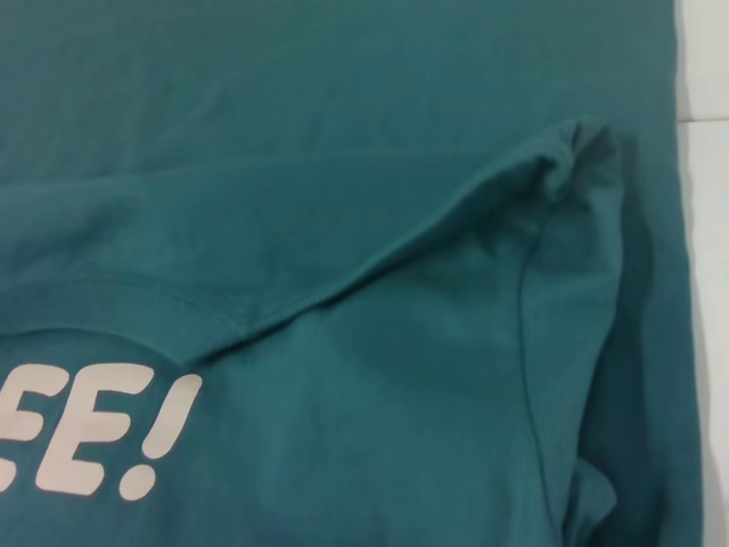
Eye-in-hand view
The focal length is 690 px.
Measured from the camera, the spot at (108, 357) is 11 inches away.
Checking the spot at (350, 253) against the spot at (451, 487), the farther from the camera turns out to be the spot at (350, 253).
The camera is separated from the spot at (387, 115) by 13 inches.
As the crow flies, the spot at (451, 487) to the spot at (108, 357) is 6 inches.
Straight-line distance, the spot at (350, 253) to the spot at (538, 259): 3 inches.
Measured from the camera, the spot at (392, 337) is 10 inches away.
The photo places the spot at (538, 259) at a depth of 10 inches.
